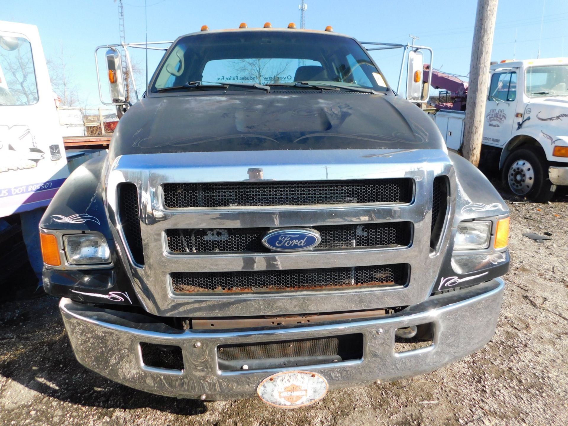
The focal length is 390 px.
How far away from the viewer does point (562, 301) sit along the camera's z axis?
3.71 m

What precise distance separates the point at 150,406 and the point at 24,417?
0.74 meters

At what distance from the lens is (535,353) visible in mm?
2936

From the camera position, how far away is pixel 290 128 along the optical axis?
210 cm

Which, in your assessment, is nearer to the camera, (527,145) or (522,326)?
(522,326)

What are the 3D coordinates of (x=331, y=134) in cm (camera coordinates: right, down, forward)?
(25, -41, 204)

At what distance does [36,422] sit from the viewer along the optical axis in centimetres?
232

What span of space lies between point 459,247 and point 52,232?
2.16 meters

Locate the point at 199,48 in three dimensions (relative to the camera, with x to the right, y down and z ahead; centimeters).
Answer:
(-76, -147, 350)

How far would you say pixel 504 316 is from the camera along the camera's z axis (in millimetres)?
3475

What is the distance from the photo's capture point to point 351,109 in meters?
2.53

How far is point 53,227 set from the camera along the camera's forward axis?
79.1 inches

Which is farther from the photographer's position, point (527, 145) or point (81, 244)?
point (527, 145)

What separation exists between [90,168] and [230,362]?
1.54 m

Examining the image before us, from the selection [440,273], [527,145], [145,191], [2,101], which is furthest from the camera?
[527,145]

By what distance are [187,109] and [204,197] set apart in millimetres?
922

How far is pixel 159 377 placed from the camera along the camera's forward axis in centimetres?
190

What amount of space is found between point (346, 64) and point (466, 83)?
46.1 ft

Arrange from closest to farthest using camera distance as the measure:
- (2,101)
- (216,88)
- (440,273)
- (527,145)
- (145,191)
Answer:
(145,191), (440,273), (216,88), (2,101), (527,145)

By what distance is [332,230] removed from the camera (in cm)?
192

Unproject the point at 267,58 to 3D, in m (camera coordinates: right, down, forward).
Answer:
(-0.14, -1.34, 3.39)

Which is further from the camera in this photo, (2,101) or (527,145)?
(527,145)

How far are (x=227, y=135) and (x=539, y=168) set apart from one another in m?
7.01
